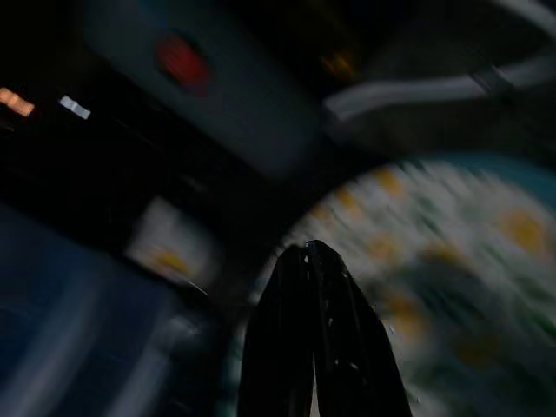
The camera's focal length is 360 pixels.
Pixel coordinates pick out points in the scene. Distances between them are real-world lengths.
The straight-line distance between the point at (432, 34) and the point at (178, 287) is 432 millimetres.
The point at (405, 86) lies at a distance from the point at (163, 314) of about 378 millimetres.
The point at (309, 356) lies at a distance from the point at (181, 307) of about 382 millimetres.
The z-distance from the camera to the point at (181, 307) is 422 millimetres.
